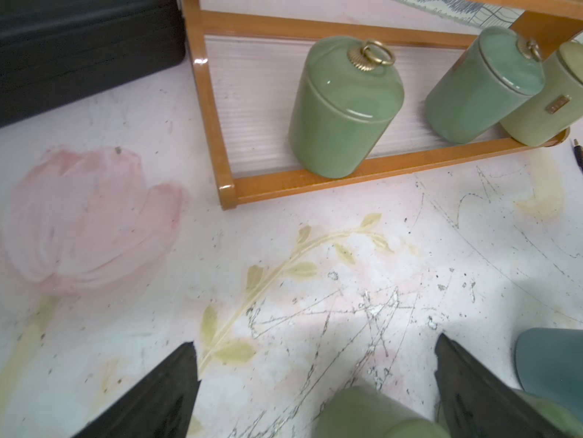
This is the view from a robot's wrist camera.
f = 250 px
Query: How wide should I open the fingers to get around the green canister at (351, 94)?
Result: 6.9 cm
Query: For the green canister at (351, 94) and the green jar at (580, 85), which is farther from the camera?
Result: The green jar
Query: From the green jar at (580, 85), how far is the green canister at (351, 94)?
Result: 29.0 cm
